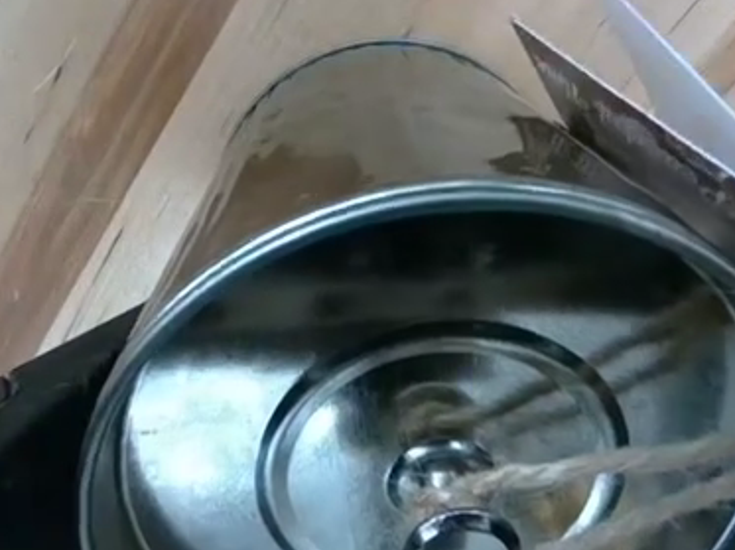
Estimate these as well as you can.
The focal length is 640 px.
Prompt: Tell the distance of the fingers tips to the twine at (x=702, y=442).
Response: roughly 5.0 centimeters

